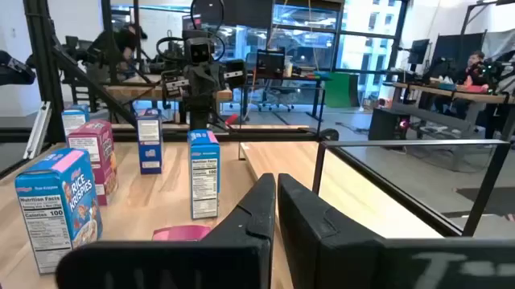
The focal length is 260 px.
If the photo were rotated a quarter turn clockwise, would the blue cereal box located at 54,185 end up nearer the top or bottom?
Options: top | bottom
top
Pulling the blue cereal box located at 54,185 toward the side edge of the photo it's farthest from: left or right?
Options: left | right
right
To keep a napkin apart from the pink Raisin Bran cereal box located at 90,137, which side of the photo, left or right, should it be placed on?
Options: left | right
right
